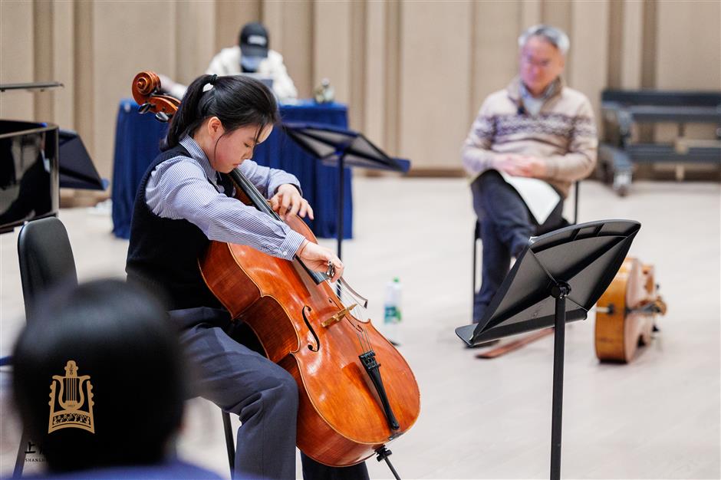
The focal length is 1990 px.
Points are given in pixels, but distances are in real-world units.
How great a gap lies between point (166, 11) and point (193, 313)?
41.1 ft

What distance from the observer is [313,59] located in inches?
794

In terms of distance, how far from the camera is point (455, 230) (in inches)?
590

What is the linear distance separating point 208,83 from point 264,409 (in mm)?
881

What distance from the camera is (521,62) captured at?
31.9 ft

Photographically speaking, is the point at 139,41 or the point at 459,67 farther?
the point at 459,67

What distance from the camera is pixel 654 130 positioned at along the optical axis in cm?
2086

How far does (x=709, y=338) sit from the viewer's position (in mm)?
9398

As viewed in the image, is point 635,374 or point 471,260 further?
point 471,260

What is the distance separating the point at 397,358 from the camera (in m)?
4.76

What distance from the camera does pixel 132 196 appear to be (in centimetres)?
1371

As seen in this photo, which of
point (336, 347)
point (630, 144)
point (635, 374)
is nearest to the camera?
point (336, 347)

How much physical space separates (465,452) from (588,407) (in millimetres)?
1062

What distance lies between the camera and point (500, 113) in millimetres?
9687

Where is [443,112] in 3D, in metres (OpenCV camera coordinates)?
(0.86, -1.32, 20.61)

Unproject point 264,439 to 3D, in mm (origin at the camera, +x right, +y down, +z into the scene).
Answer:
(-209, 434, 4324)

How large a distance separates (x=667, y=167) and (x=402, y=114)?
9.37 feet

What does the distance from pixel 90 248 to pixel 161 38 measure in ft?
14.8

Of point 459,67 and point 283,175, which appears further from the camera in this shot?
point 459,67

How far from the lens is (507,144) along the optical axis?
9687 mm

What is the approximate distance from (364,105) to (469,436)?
13.8 meters

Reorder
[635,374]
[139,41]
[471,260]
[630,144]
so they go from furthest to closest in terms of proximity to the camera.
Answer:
[630,144], [139,41], [471,260], [635,374]

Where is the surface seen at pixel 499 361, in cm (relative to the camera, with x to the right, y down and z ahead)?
(61, 53, 868)
